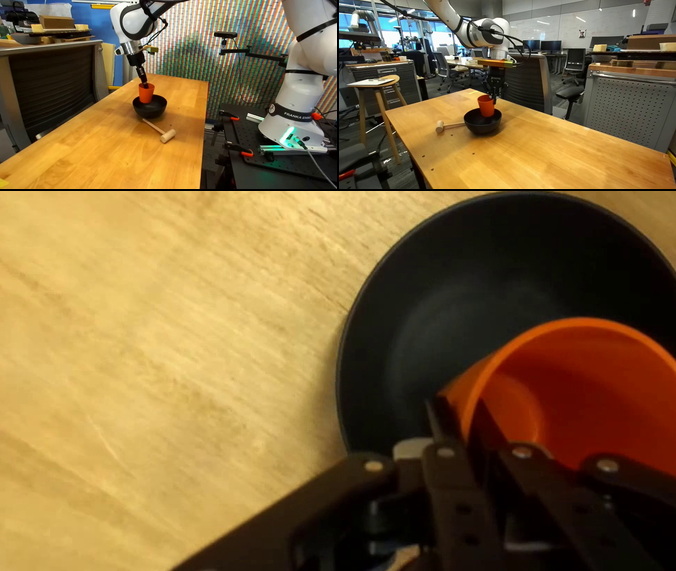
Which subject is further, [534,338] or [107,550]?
[107,550]

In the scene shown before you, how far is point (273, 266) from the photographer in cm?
28.2

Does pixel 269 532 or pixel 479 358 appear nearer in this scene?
pixel 269 532

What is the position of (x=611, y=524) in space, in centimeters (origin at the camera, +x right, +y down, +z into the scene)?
(5.0, 2.6, 9.1)

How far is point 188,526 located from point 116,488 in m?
0.045

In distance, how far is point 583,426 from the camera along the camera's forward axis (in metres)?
0.213

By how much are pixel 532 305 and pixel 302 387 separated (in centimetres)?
13.6

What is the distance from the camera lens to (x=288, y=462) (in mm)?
290

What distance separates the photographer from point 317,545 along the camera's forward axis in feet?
0.327

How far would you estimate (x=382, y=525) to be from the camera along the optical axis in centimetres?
12.0

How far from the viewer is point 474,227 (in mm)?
238

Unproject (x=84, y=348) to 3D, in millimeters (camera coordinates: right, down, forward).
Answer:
(-136, -18, 283)

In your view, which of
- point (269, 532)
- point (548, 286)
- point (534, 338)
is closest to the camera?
point (269, 532)

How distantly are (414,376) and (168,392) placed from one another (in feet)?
0.445

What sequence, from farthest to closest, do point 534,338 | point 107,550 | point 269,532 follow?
point 107,550 → point 534,338 → point 269,532

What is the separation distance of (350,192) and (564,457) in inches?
6.97

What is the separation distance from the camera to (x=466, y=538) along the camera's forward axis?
0.088m

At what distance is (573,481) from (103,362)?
24.8 centimetres

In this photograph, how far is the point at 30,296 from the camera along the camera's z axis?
0.280 metres

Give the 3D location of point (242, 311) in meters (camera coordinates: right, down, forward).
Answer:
(-0.052, -0.038, 0.284)

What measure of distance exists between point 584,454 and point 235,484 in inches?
7.18

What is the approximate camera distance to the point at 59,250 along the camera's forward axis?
0.279 meters

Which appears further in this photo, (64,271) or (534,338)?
(64,271)
